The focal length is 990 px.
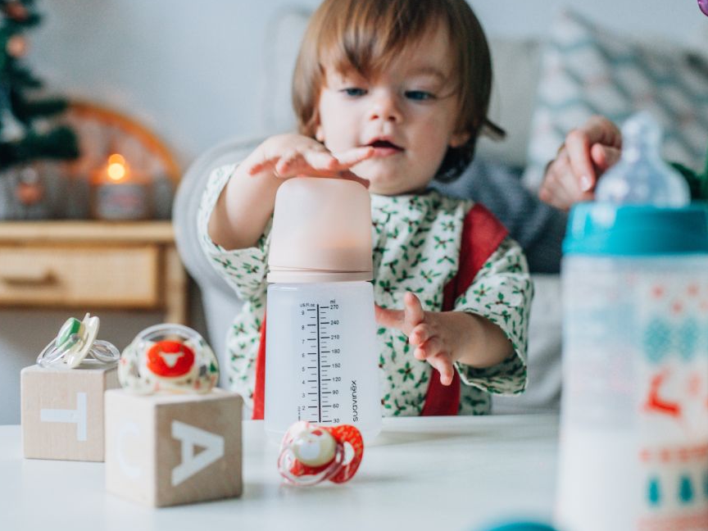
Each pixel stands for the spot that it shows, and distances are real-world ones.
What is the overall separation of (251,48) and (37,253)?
0.82m

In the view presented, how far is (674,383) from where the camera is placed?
0.39m

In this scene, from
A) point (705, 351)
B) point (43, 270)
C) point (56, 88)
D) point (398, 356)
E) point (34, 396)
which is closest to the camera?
point (705, 351)

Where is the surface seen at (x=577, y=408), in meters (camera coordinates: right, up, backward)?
(0.09, -0.06, -0.40)

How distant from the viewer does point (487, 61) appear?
1092mm

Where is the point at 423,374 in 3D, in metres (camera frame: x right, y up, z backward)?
(0.07, -0.11, -1.00)

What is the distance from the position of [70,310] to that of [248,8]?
89 cm

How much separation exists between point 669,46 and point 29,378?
218 cm

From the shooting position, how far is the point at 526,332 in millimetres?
945

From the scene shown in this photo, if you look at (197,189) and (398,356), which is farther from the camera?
(197,189)

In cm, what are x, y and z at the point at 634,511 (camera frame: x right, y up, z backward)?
(11, -10, -39)

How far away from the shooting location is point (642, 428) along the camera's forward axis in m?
0.39

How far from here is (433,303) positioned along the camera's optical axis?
3.30 feet

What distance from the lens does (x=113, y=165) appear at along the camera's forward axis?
2.42 metres

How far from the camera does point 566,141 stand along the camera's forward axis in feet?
3.03

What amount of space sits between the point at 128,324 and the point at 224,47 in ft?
2.48

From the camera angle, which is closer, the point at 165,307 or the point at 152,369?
the point at 152,369

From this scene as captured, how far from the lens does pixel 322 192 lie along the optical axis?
0.67m

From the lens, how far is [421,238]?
1043 millimetres

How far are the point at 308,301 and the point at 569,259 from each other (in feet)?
1.00

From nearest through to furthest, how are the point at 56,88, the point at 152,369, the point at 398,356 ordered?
the point at 152,369
the point at 398,356
the point at 56,88

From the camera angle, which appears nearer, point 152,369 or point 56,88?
point 152,369

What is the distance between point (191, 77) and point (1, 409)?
0.98 metres
